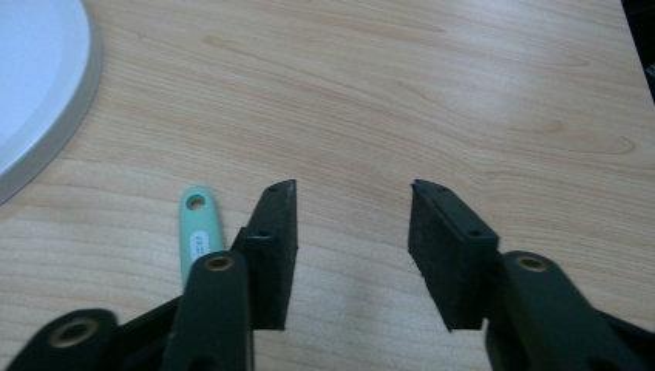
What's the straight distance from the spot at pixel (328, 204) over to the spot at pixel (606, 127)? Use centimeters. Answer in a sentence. The distance from the spot at pixel (328, 204) to the spot at pixel (606, 127) is 17.6 cm.
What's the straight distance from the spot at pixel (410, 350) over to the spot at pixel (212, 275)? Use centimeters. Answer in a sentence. The distance from the spot at pixel (410, 350) to the spot at pixel (212, 275) is 9.6 cm.
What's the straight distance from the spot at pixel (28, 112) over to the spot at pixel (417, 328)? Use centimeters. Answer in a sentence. The distance from the spot at pixel (28, 112) to the spot at pixel (417, 328) is 19.4 cm.
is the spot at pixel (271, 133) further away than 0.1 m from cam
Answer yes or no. Yes.
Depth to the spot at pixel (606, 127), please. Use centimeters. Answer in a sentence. From the viewpoint of this photo, the spot at pixel (606, 127) is 19.7 cm away.
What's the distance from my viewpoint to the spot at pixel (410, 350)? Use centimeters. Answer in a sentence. The distance from the camera to the spot at pixel (410, 350) is 12.9 cm.
